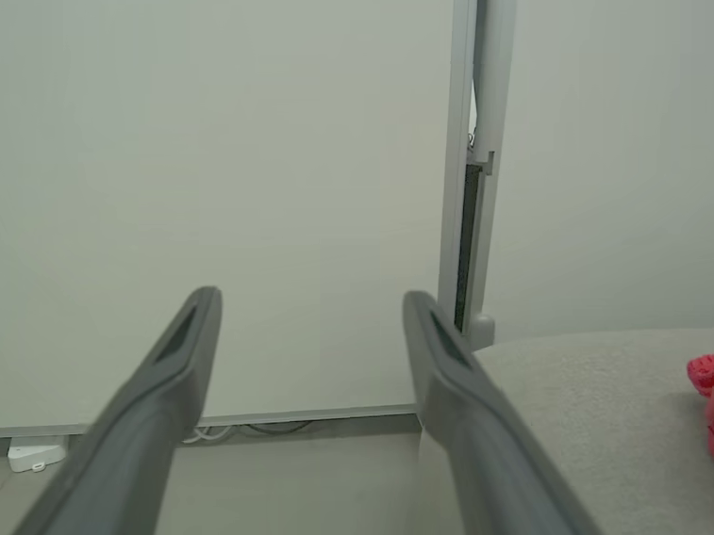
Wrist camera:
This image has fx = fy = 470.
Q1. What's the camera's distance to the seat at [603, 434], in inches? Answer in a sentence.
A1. Its depth is about 13.4 in.

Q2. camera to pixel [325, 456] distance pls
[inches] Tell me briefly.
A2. About 32.0 in.

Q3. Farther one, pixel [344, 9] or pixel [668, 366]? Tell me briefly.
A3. Farther: pixel [344, 9]

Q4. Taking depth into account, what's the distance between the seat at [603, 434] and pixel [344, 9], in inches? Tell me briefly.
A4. Roughly 21.6 in.

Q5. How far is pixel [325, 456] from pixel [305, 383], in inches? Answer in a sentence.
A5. The distance is about 5.7 in.

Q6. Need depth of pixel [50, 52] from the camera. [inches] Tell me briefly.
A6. Roughly 22.0 in.

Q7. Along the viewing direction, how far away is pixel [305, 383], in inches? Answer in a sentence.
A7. I'd estimate 30.8 in.

